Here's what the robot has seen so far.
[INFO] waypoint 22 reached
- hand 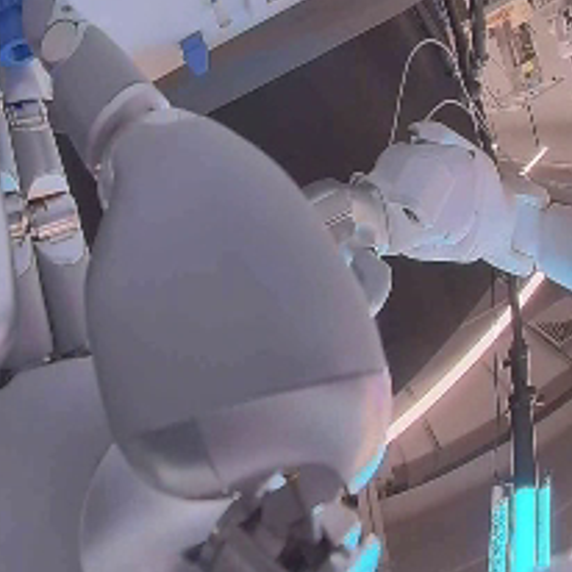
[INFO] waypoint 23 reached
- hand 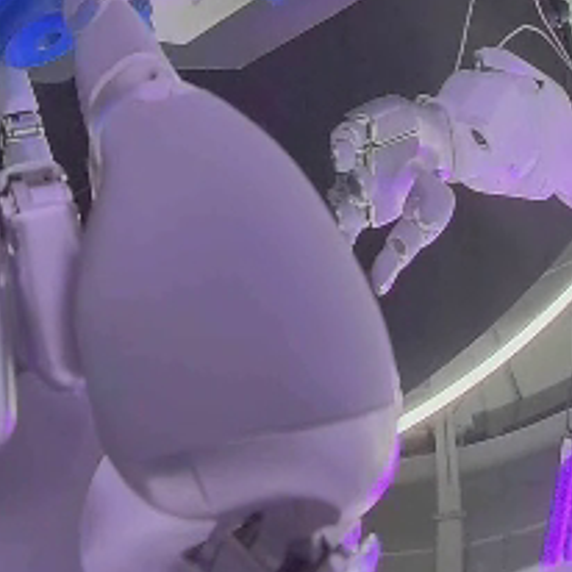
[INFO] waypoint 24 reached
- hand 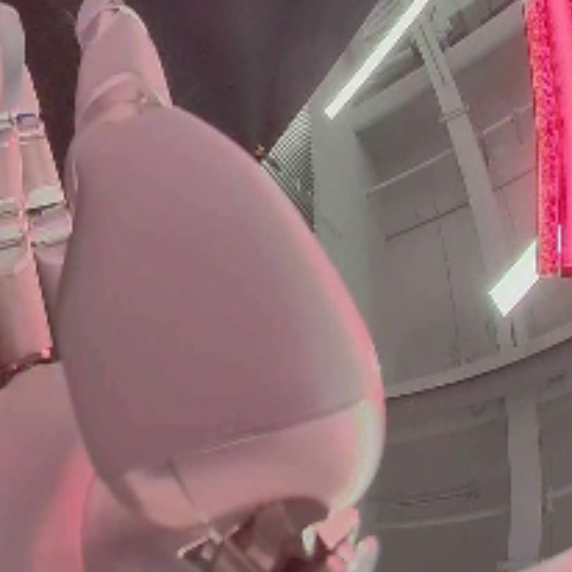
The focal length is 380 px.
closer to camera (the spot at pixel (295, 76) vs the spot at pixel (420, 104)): The spot at pixel (295, 76)
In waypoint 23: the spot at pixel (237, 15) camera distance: 347 millimeters
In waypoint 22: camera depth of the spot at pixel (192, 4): 199 millimeters
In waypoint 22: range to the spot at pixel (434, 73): 853 millimeters
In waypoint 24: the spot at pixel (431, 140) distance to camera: 2968 millimeters
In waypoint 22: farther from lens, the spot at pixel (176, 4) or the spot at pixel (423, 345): The spot at pixel (423, 345)
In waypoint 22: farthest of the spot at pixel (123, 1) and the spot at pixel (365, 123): The spot at pixel (365, 123)
